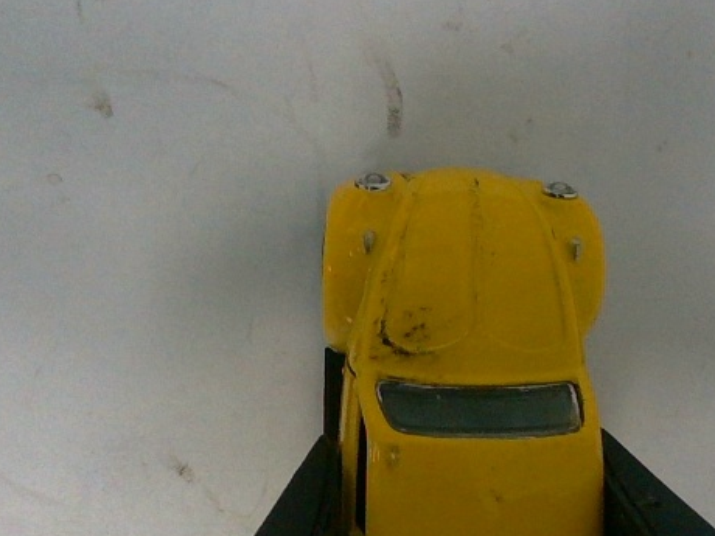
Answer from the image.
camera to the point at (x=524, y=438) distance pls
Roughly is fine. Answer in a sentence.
From where the picture was taken, the point at (x=524, y=438) is about 0.08 metres away.

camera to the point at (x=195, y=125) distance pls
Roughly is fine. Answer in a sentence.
From where the picture was taken, the point at (x=195, y=125) is about 0.11 metres away.

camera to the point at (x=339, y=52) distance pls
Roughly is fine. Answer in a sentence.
From where the picture was taken, the point at (x=339, y=52) is about 0.11 metres away.

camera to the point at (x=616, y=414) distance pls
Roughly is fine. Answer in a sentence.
From where the picture was taken, the point at (x=616, y=414) is about 0.12 metres away.

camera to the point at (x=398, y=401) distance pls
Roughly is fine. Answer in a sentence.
From where the picture was taken, the point at (x=398, y=401) is about 0.08 metres away.

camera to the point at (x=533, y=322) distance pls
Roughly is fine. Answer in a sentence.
From where the picture was taken, the point at (x=533, y=322) is about 0.09 metres away.

